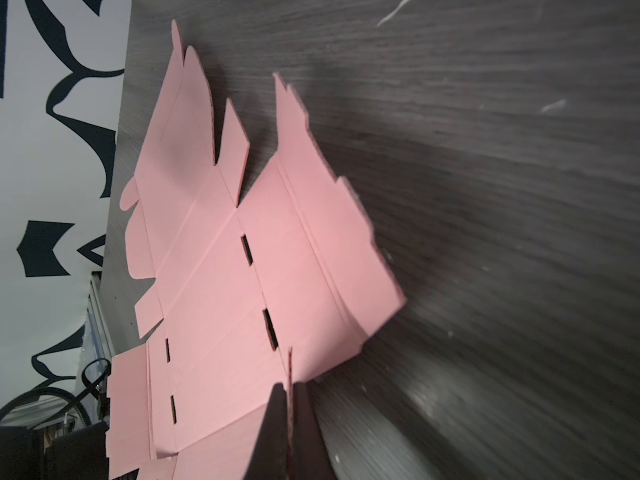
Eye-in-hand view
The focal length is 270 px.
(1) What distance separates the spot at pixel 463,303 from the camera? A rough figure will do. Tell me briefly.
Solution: The depth is 87 millimetres.
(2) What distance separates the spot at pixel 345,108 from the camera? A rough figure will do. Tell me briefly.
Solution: The depth is 116 millimetres.
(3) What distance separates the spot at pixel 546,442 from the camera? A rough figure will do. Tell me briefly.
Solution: The depth is 75 millimetres.
